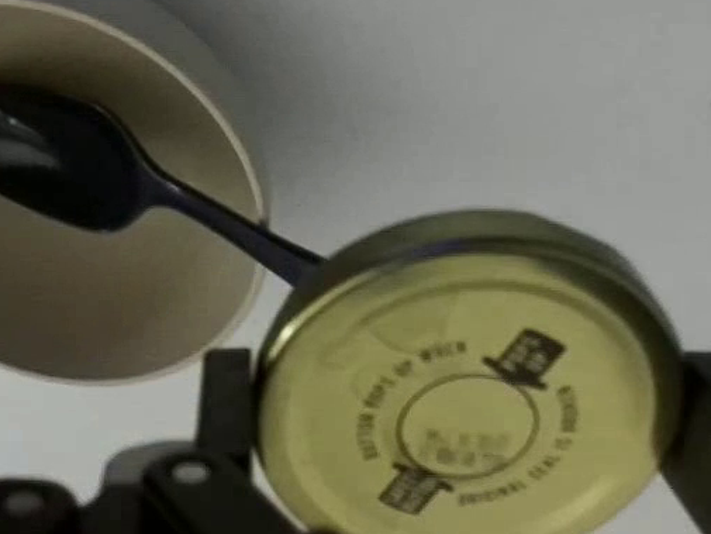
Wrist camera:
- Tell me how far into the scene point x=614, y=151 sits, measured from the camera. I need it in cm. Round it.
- 37cm
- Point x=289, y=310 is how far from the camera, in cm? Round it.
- 15cm
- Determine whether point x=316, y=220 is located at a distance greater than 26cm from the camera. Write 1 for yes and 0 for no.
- 1
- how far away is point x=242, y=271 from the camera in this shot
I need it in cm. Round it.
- 33cm
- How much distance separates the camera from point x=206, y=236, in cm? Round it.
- 36cm
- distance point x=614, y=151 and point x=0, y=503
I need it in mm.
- 302mm
